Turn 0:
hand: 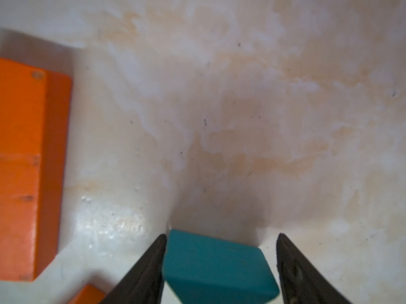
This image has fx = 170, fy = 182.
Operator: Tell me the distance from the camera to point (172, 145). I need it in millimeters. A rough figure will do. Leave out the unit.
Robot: 93
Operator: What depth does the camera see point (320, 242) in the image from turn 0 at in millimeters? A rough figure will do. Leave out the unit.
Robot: 114
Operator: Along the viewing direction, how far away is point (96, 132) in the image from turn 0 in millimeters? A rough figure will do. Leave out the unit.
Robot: 88
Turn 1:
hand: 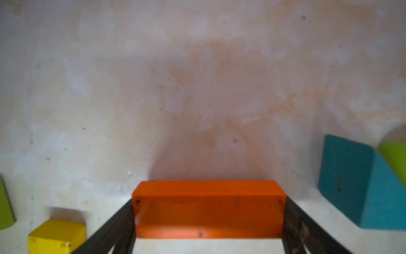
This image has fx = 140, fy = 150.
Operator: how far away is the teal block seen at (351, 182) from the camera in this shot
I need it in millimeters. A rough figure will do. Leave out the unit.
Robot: 80
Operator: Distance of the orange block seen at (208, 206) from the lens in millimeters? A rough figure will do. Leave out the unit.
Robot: 81
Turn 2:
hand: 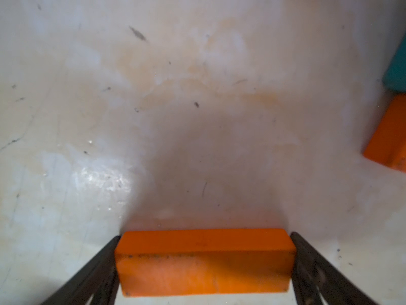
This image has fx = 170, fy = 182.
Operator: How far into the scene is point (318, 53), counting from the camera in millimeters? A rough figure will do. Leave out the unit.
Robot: 74
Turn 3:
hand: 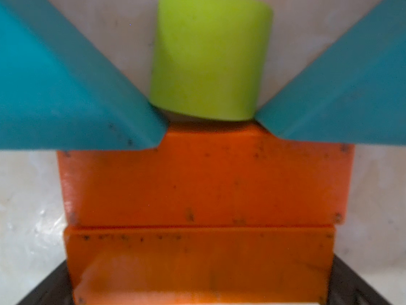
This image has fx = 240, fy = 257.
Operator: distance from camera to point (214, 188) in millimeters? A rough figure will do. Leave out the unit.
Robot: 75
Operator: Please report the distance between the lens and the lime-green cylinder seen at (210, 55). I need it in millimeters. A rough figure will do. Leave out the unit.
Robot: 63
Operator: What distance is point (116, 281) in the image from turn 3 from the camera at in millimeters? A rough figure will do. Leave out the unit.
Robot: 83
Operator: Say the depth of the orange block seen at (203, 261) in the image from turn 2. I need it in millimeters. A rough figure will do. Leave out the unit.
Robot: 83
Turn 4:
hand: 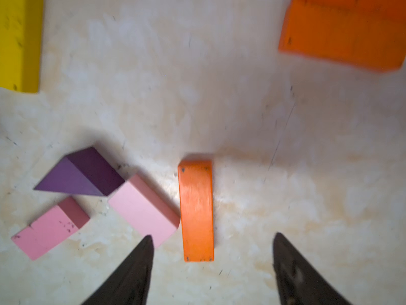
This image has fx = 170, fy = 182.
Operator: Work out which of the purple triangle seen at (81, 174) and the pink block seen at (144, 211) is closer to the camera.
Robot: purple triangle
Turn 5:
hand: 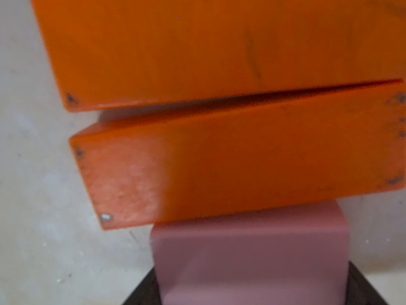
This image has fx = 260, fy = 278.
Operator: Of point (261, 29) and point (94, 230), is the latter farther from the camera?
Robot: Yes
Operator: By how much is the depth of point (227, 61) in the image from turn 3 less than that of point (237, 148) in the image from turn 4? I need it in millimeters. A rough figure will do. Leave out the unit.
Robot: 90
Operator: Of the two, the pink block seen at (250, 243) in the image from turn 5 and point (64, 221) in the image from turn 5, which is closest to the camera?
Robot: pink block seen at (250, 243) in the image from turn 5
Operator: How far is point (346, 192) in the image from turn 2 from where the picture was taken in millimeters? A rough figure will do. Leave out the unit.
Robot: 94
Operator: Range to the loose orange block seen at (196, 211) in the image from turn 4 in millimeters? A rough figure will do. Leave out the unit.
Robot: 153
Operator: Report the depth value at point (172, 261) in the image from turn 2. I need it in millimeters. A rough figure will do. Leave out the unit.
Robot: 82
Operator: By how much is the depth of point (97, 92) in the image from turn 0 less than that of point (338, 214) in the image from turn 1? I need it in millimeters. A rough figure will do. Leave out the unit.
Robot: 21
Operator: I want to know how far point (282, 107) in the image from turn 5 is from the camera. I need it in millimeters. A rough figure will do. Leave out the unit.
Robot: 64
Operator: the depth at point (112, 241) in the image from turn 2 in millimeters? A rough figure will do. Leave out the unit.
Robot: 90
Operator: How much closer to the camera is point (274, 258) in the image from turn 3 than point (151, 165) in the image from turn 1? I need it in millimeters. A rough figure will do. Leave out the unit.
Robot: 20
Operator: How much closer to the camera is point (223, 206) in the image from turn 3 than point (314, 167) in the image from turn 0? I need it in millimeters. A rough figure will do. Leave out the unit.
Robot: 25
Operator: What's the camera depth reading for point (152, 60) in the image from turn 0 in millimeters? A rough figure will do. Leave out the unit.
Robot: 84
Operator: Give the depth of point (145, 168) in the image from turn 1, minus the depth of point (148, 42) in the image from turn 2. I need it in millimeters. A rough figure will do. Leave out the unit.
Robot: 34
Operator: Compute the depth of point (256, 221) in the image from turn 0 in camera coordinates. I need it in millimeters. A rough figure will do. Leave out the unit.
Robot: 106
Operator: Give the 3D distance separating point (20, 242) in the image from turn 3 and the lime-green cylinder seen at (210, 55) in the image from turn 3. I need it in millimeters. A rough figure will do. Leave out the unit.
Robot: 99
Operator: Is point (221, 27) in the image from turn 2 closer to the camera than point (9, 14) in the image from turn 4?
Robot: Yes
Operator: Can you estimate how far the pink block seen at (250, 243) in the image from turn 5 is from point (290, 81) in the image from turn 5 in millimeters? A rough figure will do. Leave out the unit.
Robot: 44
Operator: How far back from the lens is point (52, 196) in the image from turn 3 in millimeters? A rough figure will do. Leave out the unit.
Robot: 90
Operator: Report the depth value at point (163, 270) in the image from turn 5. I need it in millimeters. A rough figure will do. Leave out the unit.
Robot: 85
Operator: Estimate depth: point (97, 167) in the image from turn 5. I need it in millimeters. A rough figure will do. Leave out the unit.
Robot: 78
